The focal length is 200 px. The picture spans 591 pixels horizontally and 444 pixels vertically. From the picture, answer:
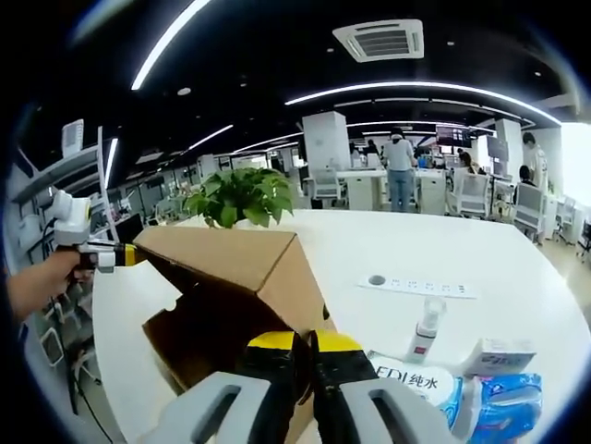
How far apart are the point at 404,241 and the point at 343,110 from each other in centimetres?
574.9

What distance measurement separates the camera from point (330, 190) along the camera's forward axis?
10.659ft

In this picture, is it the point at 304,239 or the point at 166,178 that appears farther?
the point at 166,178

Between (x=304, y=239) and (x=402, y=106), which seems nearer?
(x=304, y=239)

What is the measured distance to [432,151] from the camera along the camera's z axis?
4.359m

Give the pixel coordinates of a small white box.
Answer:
(499, 356)

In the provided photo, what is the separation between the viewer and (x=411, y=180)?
2345 millimetres

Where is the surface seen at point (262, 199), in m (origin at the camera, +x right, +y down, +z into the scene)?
(-0.138, -0.125, 0.606)

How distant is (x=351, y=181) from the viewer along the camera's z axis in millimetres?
3029

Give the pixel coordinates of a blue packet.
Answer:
(503, 405)

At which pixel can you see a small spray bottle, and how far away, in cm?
(428, 326), 17.7 cm

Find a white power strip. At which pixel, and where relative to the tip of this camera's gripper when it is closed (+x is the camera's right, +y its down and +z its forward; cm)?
(420,286), offset (24.8, 5.3, 25.0)

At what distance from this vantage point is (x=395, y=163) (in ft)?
7.488

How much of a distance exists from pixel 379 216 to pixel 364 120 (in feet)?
18.982

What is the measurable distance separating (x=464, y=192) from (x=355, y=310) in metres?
2.576

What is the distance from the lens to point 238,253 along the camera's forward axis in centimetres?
10.3

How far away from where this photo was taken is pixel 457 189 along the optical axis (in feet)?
6.418

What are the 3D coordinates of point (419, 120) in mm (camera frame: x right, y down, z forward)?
(3449, -3560, 4376)

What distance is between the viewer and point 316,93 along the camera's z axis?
3295 millimetres

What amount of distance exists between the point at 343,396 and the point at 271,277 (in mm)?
60

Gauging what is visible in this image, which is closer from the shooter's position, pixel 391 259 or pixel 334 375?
pixel 334 375
